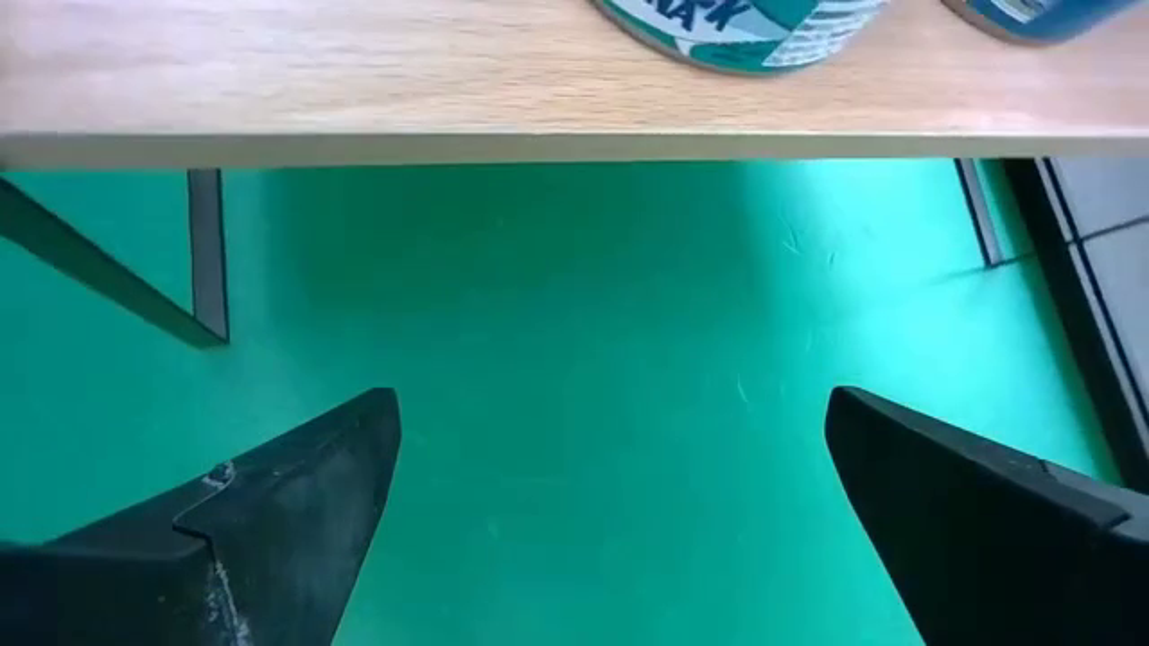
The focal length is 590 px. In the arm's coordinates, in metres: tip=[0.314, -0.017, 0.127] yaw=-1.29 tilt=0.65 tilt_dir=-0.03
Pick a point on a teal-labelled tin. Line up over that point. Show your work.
Teal-labelled tin: pixel (747, 36)
Where the gripper would land: (523, 452)
Error right in the picture: about 0.016 m
Error up in the picture: about 0.068 m
Picture right, in the arm's axes = (cos(yaw), sin(yaw)) = (cos(-1.29), sin(-1.29)) = (0.277, -0.961)
Picture up, in the arm's axes = (-sin(yaw), cos(yaw)) = (0.961, 0.277)
Move = error right * picture right + error up * picture up = 0.016 * (0.277, -0.961) + 0.068 * (0.961, 0.277) = (0.070, 0.003) m
Target = tip + move = (0.314, -0.017) + (0.070, 0.003) = (0.384, -0.014) m
Distance to move = sqrt(0.070^2 + 0.003^2) = 0.070 m
Lined up before moving (within 0.02 m)? 0.070 >= 0.02, so no
